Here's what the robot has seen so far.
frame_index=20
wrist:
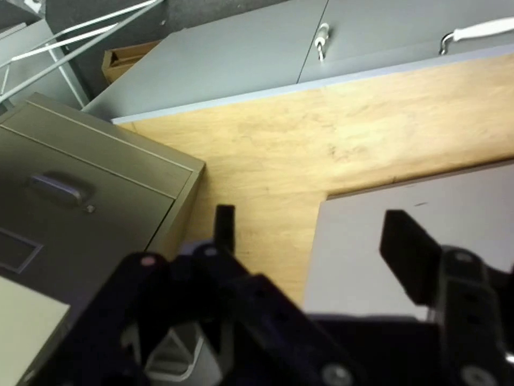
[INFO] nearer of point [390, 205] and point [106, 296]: point [106, 296]
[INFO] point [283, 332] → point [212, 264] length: 3.9 centimetres
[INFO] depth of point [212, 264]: 11.4 centimetres
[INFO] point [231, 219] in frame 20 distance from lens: 14.8 centimetres
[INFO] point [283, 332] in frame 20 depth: 8.1 centimetres
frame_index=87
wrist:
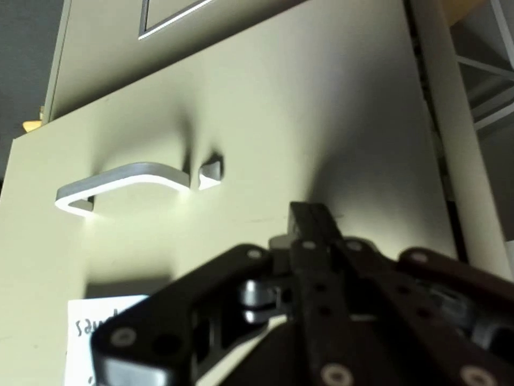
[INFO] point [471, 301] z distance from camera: 10.9 centimetres
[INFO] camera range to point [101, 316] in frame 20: 8.9 centimetres
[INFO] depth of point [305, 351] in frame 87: 7.6 centimetres
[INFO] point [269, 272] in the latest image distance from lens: 12.0 centimetres
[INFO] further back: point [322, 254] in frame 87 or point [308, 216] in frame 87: point [308, 216] in frame 87
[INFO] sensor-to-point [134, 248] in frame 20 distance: 46.2 centimetres
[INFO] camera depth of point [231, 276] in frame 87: 10.8 centimetres
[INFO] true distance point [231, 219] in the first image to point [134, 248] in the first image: 34.7 centimetres
